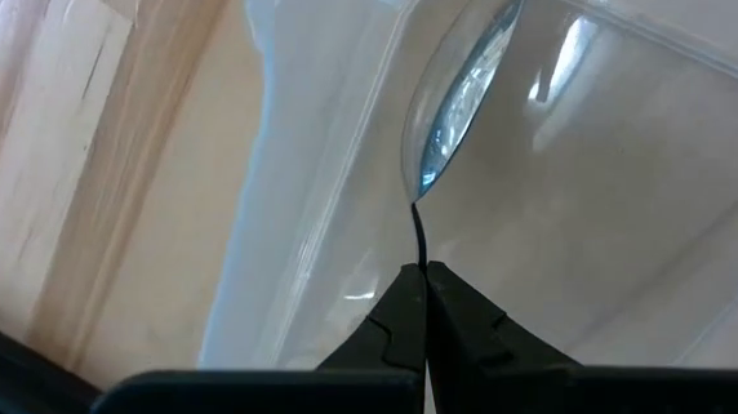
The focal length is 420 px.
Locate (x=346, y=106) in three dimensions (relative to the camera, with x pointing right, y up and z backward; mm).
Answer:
(-6, 28, -117)

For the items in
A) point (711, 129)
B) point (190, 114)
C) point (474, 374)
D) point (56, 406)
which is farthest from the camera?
point (56, 406)

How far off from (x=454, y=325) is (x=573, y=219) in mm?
65

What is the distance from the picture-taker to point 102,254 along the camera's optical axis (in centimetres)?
15.5

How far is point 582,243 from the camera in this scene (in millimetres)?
119

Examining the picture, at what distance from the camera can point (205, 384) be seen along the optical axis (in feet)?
0.12

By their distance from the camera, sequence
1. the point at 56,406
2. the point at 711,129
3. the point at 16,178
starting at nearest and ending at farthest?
the point at 711,129
the point at 16,178
the point at 56,406

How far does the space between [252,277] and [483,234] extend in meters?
0.08

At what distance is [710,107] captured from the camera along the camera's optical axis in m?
0.10

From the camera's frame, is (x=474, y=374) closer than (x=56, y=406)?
Yes

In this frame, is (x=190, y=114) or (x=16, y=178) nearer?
(x=190, y=114)

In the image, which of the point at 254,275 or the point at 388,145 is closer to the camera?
the point at 388,145

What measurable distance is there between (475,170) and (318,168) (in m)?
0.05

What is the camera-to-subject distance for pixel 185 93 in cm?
12.5

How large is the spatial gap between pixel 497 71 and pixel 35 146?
0.492 ft

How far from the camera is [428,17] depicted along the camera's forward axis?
0.10 m

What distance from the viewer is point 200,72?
122mm

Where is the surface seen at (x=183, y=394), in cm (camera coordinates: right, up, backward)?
(-1.6, -1.6, -3.6)

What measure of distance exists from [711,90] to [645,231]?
39 mm

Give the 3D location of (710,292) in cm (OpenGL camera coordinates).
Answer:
(9.9, -2.5, -11.7)

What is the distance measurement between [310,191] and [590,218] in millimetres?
82

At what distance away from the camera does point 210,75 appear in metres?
0.12

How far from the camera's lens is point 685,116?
0.10 meters
